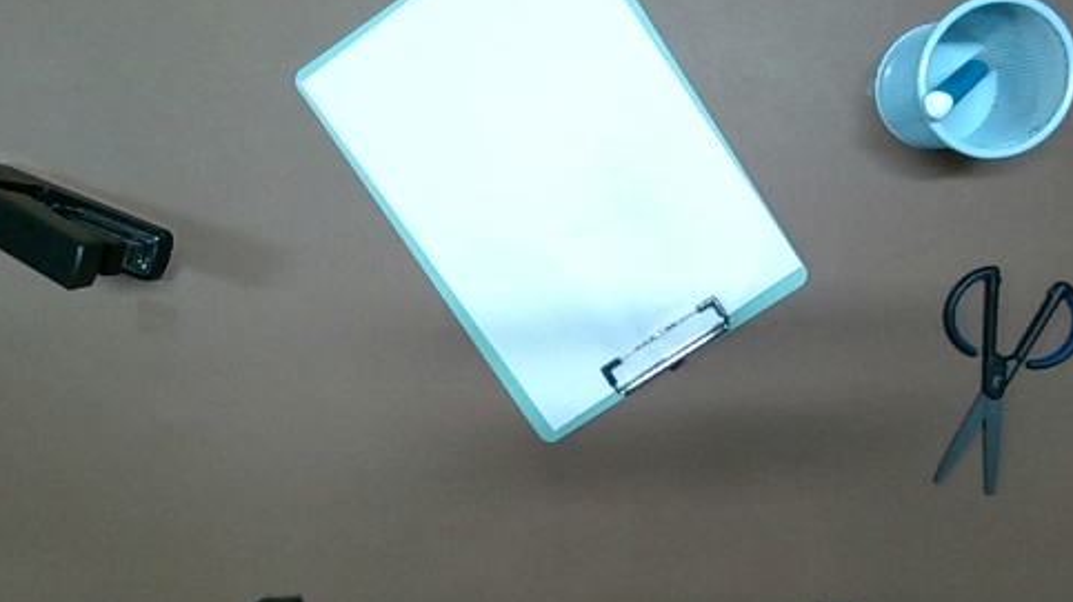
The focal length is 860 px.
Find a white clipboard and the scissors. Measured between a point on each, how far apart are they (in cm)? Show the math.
White clipboard: pixel (516, 114), depth ≈ 58.1 cm
Scissors: pixel (1000, 365), depth ≈ 59.9 cm
Offset across the image ≈ 37.7 cm
Depth offset = 59.9 − 58.1 = 1.8 cm
Distance = √(offset across the image² + depth offset²) = √(37.7² + 1.8²) = 37.7 cm
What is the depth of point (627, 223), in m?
0.591
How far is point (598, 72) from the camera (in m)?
0.575
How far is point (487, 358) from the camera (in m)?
0.612
